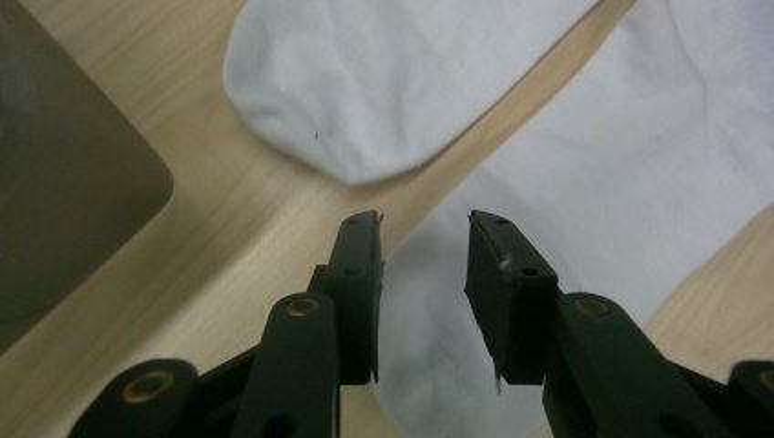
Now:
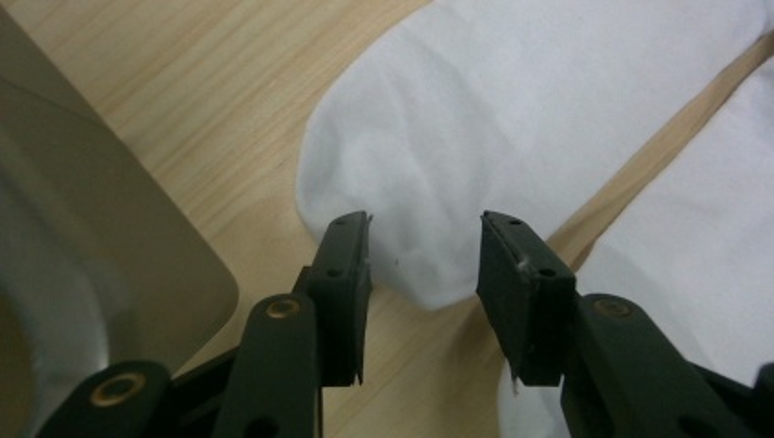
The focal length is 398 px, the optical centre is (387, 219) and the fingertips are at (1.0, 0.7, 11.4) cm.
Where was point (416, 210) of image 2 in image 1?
[341, 102]
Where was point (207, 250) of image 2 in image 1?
[144, 144]
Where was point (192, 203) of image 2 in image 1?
[130, 101]
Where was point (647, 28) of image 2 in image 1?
out of view
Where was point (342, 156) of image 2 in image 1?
[271, 52]
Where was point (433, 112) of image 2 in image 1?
[356, 12]
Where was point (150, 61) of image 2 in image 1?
out of view
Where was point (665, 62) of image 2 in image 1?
out of view
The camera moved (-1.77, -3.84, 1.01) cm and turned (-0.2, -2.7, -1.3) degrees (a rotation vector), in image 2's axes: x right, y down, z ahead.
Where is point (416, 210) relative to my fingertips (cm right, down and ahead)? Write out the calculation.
Same point in image 1: (341, 102)
Lens distortion: small
Without the rotation = (341, 102) rotated by (0.2, 2.7, 1.3) degrees = (363, 100)
Shift in y = 100 − 210 = -110 px
Pixels from centre = 100 − 219 = -119 px
Depth = (focal length × move down − pixels from centre × move ahead) / shift = (398 × (-3.84) − (-119) × 1.01) / (-110) = (-1528.32 − (-120.19)) / (-110) = -1408.13 / (-110) = 12.8 cm
Right of the camera = (x − centre x) × depth / focal length = (416 − 387) × 12.8 / 398 = 0.9 cm
Down from the camera = (y − centre y) × depth / focal length = (210 − 219) × 12.8 / 398 = -0.3 cm
Offset = (right, down, depth) − fingertips = (0.9, -0.3, 12.8) − (1.0, 0.7, 11.4) = (-0.1, -1.0, 1.4) cm
Between the fingers? no
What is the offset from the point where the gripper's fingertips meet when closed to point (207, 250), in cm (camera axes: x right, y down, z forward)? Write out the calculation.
Same point in image 1: (144, 144)
Lens distortion: small
Without the rotation = (144, 144) rotated by (0.2, 2.7, 1.3) degrees = (171, 139)
Shift in y = 139 − 250 = -111 px
Pixels from centre = 139 − 219 = -80 px
Depth = (focal length × move down − pixels from centre × move ahead) / shift = (398 × (-3.84) − (-80) × 1.01) / (-111) = (-1528.32 − (-80.8)) / (-111) = -1447.52 / (-111) = 13.0 cm
Right of the camera = (x − centre x) × depth / focal length = (207 − 387) × 13.0 / 398 = -5.9 cm
Down from the camera = (y − centre y) × depth / focal length = (250 − 219) × 13.0 / 398 = 1.0 cm
Offset = (right, down, depth) − fingertips = (-5.9, 1.0, 13.0) − (1.0, 0.7, 11.4) = (-6.9, 0.3, 1.6) cm
Between the fingers? no
